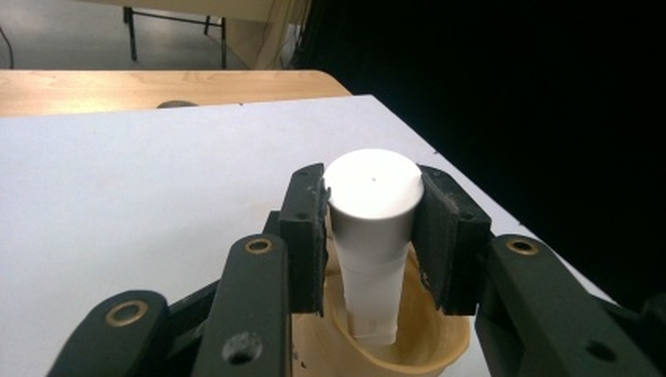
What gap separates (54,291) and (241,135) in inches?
7.18

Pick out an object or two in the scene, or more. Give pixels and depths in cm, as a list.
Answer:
- white tube [371, 206]: 9.7 cm
- tan soft-walled pot [443, 346]: 14.1 cm

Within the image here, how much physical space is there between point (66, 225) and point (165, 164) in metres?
0.077

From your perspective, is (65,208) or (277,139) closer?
(65,208)

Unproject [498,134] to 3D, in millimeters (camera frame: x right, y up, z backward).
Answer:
(440, 144, -901)

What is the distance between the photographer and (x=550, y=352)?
4.9cm

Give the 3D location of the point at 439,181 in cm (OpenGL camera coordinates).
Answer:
(3.0, 0.2, -9.7)

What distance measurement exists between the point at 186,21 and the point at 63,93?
2039 millimetres

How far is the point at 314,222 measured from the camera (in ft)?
0.254

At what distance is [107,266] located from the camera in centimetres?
18.6

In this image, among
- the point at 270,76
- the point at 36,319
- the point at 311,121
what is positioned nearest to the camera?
the point at 36,319

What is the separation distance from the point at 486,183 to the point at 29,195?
969 mm

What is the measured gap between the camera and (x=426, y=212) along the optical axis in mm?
95

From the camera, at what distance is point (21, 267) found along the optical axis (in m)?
0.171

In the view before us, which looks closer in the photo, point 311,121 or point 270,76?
point 311,121

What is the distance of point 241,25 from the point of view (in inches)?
68.42

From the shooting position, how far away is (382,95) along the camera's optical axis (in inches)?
45.98

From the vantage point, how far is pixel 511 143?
0.884m
